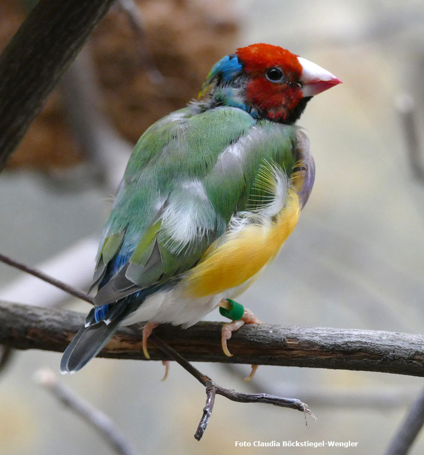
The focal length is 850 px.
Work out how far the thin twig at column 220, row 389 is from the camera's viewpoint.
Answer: 7.9in from the camera.
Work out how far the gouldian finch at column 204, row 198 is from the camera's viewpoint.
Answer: 8.8in from the camera.
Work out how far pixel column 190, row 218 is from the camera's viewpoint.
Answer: 8.6in from the camera.
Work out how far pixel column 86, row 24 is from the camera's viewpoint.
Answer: 7.7in from the camera.
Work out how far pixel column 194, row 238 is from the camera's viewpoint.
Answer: 8.6in from the camera.
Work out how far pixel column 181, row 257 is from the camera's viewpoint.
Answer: 8.5in from the camera.
